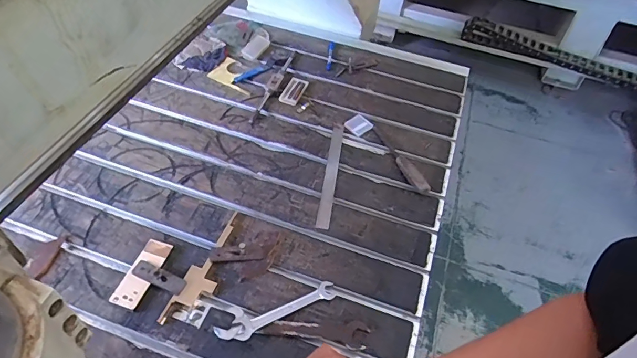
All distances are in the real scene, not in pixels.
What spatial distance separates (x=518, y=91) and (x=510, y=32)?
1.106ft

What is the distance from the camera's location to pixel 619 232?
74.68 inches

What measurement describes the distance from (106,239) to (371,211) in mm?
528

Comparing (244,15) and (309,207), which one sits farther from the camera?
(244,15)

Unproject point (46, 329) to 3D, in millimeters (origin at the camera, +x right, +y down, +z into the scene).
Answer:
(-173, 96, 268)

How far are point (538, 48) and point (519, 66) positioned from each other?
0.122m

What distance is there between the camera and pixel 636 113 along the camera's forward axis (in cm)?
229.1

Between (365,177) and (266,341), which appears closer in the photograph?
(266,341)

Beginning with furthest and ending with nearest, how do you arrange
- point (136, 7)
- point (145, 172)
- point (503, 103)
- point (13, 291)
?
point (503, 103)
point (145, 172)
point (136, 7)
point (13, 291)

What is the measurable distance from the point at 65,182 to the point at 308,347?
1.999ft

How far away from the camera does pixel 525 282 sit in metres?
1.680

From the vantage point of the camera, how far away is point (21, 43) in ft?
1.423

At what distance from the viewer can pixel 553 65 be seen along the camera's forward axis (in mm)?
2278

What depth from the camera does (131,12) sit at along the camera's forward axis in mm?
569

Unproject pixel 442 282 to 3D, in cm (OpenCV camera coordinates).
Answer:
(47.9, 40.1, 161.9)

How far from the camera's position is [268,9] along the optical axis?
142.8cm

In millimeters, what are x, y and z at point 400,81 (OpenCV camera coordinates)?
(239, -283, 1214)

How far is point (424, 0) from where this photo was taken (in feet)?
7.995

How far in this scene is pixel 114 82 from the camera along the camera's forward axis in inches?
22.58

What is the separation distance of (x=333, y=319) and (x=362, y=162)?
1.319ft

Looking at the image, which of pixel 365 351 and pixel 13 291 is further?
pixel 365 351

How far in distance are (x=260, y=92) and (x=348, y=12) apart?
40.9cm

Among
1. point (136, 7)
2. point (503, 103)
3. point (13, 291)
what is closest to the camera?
point (13, 291)
